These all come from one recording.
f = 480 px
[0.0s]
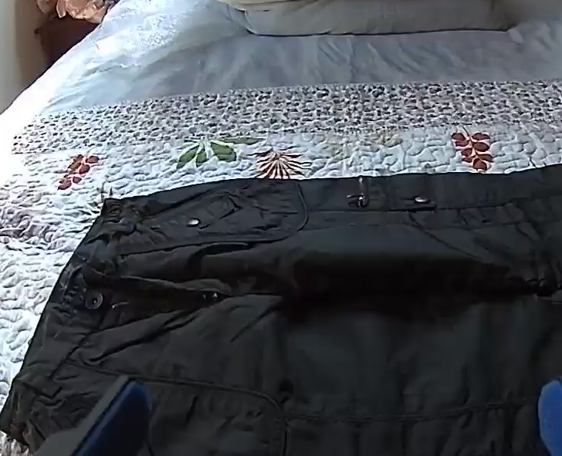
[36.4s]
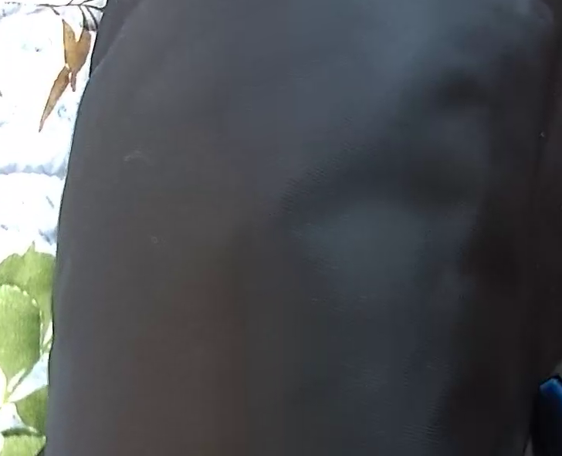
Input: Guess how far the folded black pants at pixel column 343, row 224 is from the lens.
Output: 6.7 cm
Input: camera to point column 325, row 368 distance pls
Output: 6.4 cm
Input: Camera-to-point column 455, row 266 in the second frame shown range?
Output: 7.3 cm
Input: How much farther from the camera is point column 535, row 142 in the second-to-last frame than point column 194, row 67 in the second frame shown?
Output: 53.7 cm
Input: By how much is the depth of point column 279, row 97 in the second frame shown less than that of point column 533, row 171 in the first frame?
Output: 48.2 cm
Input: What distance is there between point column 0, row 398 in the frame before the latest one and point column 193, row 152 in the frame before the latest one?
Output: 44.6 cm
